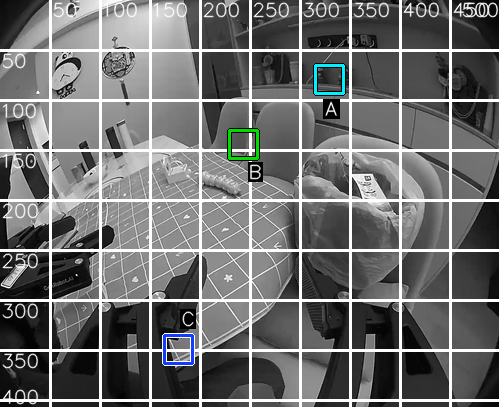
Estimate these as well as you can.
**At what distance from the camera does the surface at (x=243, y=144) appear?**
The surface at (x=243, y=144) sits about 139 cm away.

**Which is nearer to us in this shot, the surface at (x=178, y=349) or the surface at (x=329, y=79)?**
The surface at (x=178, y=349), I think.

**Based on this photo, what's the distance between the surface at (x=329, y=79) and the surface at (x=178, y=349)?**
Approximately 143 cm.

